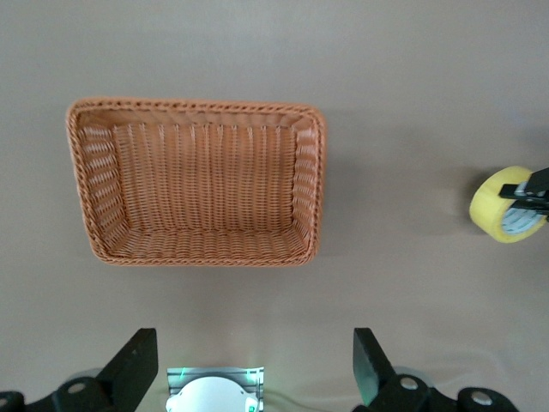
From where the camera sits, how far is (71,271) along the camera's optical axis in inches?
21.99

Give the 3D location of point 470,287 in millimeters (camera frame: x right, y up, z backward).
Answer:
(364, -146, -622)

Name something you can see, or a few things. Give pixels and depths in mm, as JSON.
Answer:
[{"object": "tape", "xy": [505, 205], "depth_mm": 481}, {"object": "brown basket", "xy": [197, 107], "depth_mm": 424}]

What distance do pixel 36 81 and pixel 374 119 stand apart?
483mm

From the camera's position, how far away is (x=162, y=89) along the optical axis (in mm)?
468

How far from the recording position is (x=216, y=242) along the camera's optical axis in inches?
20.72

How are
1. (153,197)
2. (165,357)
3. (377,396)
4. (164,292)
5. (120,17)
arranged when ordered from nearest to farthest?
(377,396), (120,17), (153,197), (164,292), (165,357)

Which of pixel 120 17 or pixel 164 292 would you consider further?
pixel 164 292

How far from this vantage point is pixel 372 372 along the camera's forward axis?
11.8 centimetres

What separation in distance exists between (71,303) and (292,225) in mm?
412

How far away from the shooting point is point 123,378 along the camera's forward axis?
0.387 feet

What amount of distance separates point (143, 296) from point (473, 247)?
0.593 m

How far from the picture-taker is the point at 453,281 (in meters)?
0.614

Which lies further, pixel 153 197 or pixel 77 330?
pixel 77 330

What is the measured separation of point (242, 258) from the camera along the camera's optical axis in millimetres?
505

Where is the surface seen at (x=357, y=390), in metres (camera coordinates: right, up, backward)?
(0.169, -0.381, -0.698)

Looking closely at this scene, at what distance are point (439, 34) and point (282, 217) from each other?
348 millimetres

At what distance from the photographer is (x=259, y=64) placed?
465mm
